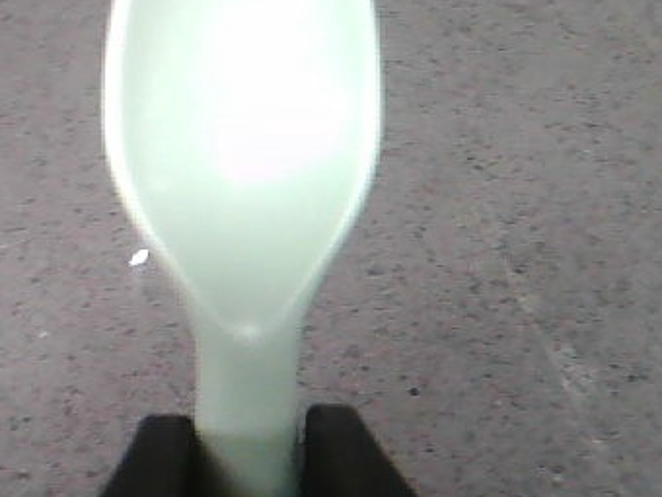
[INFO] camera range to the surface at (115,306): 16.5 inches
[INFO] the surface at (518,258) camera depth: 17.6 inches
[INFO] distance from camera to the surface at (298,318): 4.7 inches
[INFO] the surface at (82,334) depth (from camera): 16.2 inches
